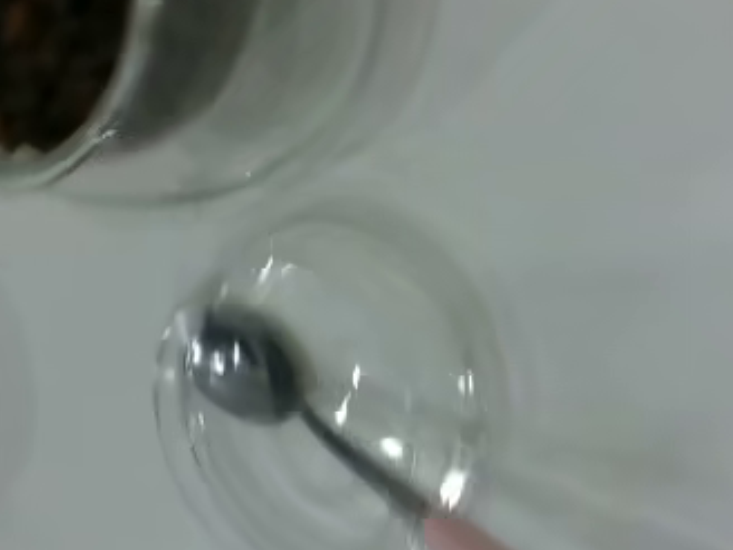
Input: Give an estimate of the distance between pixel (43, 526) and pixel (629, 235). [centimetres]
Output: around 19.8 centimetres
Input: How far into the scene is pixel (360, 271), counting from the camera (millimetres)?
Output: around 308 millimetres
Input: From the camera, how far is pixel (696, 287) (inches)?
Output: around 10.4 inches
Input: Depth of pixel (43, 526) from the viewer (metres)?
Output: around 0.381 metres
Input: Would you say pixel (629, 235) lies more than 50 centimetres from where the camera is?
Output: no
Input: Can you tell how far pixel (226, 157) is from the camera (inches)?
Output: around 12.8 inches
